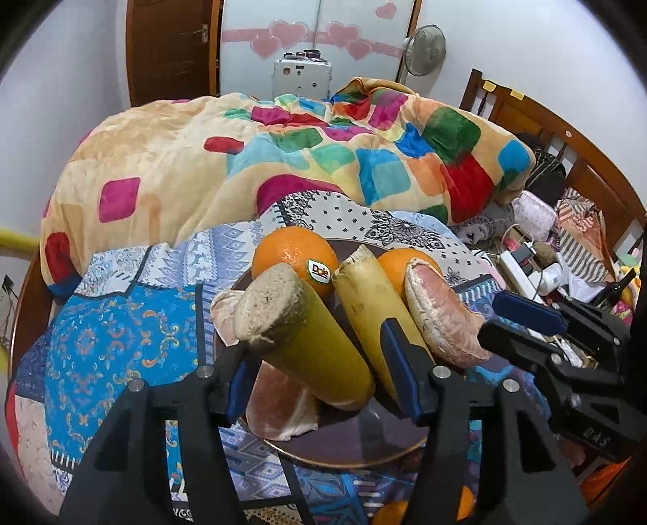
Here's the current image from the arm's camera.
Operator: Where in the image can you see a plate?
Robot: (363,448)
